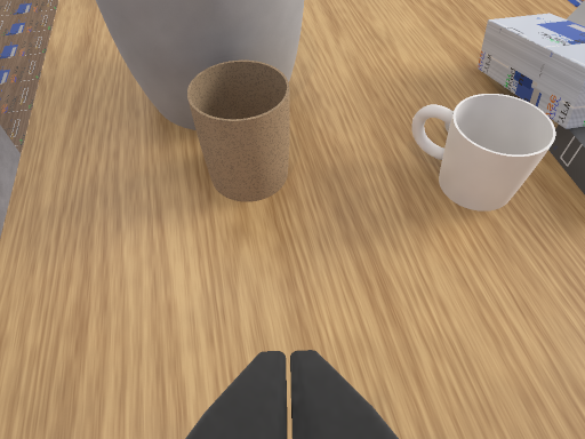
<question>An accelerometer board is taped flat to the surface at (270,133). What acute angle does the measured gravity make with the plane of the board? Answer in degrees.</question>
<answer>about 1°</answer>
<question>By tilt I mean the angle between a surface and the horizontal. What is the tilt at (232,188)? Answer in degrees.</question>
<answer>about 86°</answer>
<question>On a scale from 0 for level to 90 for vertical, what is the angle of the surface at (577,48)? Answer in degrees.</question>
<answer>about 13°</answer>
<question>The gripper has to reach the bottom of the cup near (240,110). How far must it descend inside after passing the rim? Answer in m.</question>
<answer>about 0.079 meters</answer>
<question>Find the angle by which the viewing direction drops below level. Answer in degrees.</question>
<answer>about 52°</answer>
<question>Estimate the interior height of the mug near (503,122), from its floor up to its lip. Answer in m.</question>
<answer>about 0.059 meters</answer>
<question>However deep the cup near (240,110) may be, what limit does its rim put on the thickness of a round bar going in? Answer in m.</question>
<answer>about 0.069 meters</answer>
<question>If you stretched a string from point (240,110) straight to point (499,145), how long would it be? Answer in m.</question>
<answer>about 0.218 meters</answer>
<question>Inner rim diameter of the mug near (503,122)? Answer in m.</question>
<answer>about 0.067 meters</answer>
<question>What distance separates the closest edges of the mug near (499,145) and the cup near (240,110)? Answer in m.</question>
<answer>about 0.102 meters</answer>
